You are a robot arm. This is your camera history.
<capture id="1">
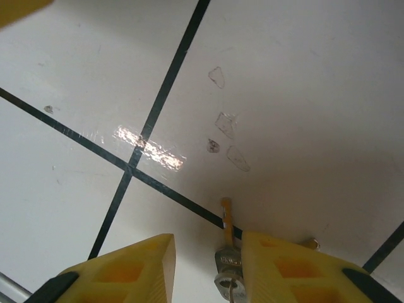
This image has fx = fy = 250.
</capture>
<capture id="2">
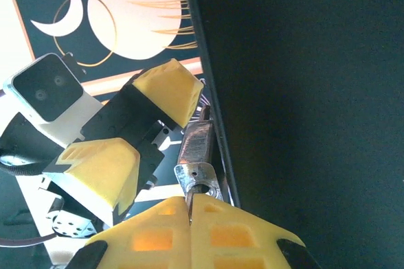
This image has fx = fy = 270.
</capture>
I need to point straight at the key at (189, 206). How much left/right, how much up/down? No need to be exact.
left 0 centimeters, up 1 centimeter
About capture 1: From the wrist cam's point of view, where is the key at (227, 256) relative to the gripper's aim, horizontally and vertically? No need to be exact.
right 1 centimeter, down 1 centimeter
